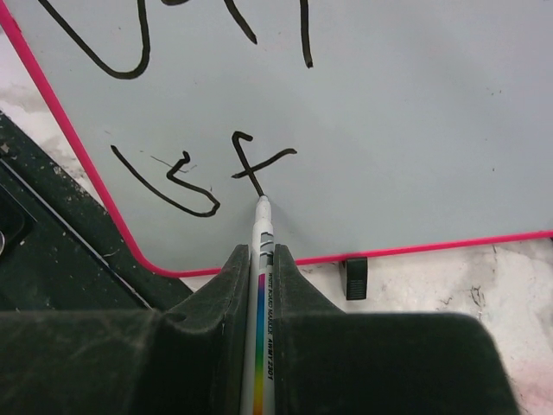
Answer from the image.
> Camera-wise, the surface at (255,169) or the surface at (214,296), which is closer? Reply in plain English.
In this photo, of the surface at (255,169) and the surface at (214,296), the one closer to the camera is the surface at (214,296).
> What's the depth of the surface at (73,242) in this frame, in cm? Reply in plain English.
The depth of the surface at (73,242) is 26.5cm.
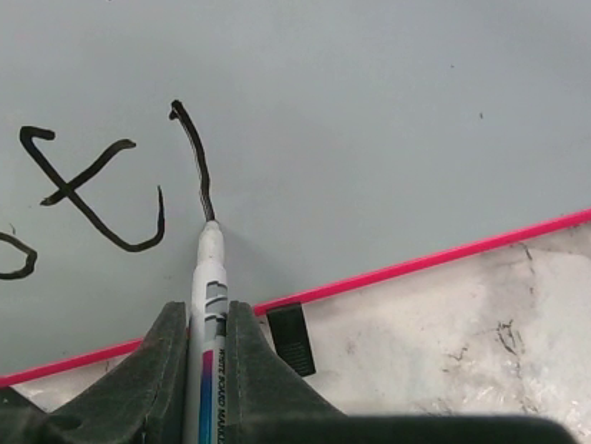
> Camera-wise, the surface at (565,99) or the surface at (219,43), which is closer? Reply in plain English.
In this photo, of the surface at (565,99) and the surface at (219,43), the one closer to the camera is the surface at (219,43).
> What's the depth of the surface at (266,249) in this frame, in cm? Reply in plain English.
The depth of the surface at (266,249) is 20.0cm.
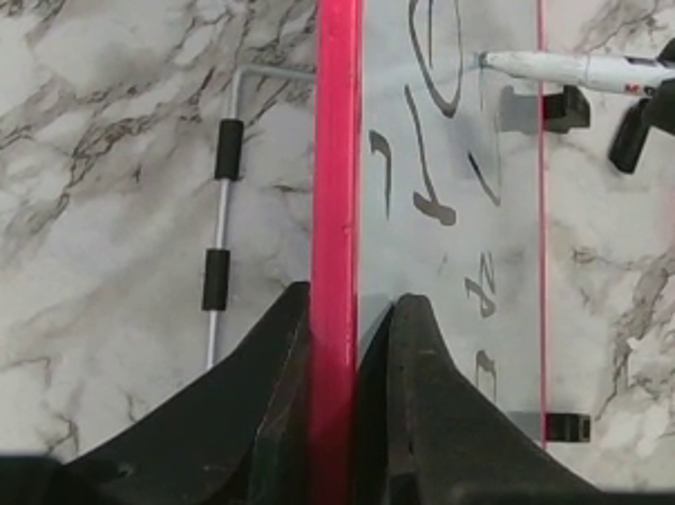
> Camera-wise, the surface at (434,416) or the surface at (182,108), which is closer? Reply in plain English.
In this photo, of the surface at (434,416) and the surface at (182,108), the one closer to the camera is the surface at (434,416).
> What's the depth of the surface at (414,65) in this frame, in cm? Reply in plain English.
The depth of the surface at (414,65) is 16.5cm.
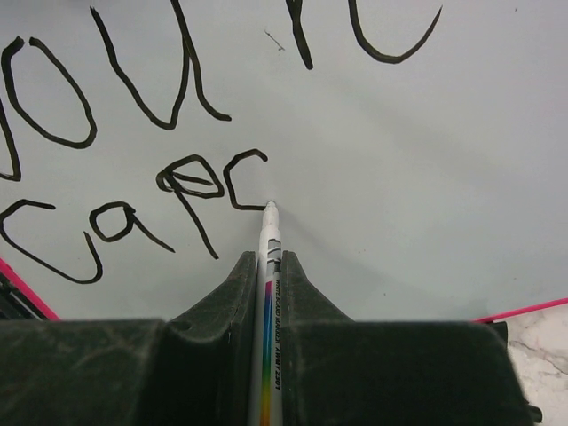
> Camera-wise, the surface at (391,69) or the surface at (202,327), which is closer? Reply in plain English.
In this photo, of the surface at (391,69) and the surface at (202,327), the one closer to the camera is the surface at (202,327).
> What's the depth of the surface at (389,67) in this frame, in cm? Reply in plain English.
The depth of the surface at (389,67) is 15.5cm.
